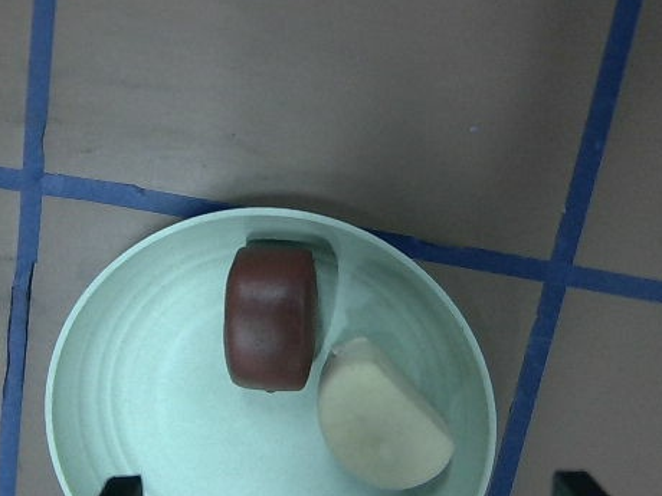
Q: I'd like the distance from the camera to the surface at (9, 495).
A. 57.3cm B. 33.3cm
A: B
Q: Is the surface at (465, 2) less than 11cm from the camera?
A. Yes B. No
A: B
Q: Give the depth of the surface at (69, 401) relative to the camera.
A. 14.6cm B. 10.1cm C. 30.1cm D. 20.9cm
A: C
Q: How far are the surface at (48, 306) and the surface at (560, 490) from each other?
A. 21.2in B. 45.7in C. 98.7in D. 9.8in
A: D
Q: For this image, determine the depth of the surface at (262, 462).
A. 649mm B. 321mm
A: B
